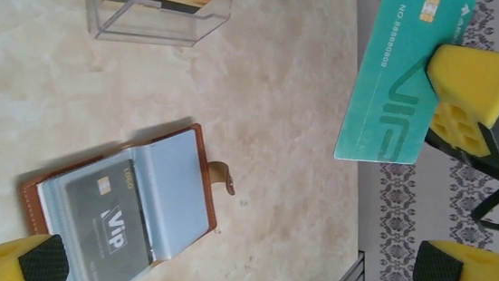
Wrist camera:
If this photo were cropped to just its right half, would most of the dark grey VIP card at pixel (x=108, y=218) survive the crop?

No.

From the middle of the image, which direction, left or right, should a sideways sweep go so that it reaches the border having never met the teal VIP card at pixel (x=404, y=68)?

Left.

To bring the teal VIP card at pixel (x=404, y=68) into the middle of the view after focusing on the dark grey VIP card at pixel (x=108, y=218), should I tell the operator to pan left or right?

Right.

